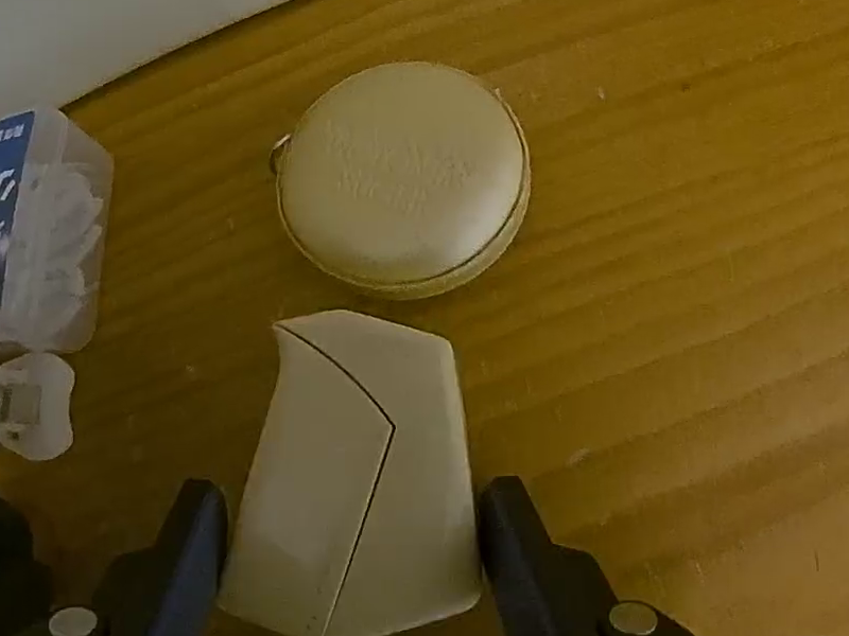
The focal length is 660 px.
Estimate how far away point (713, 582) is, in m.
0.110
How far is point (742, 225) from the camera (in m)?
0.124
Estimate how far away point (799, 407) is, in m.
0.113
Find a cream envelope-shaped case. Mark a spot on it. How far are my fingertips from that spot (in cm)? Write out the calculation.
Where the fingertips would meet: at (359, 505), depth ≈ 12.9 cm
Cream envelope-shaped case: at (353, 541), depth ≈ 10.4 cm
Ahead = object depth - fingertip depth = 10.4 - 12.9 = -2.5 cm
Right of the fingertips ≈ -0.1 cm
Down from the fingertips ≈ -0.1 cm
Straight-line distance = √(ahead² + right² + down²) = √((-2.5)² + (-0.1)² + (-0.1)²) = 2.5 cm
